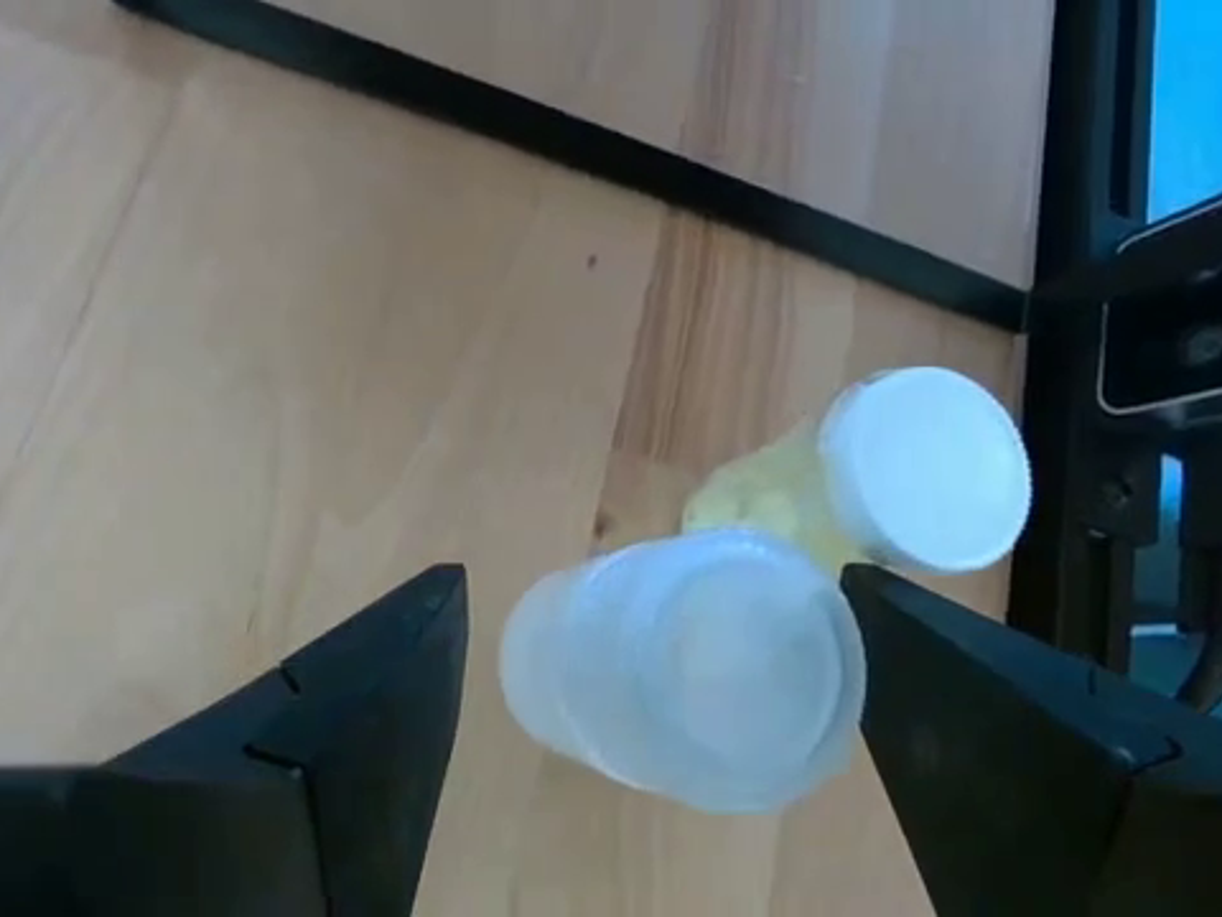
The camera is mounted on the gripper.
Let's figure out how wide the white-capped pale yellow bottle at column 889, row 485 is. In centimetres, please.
Around 2.2 centimetres.

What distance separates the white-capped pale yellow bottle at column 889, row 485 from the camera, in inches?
Around 4.0 inches.

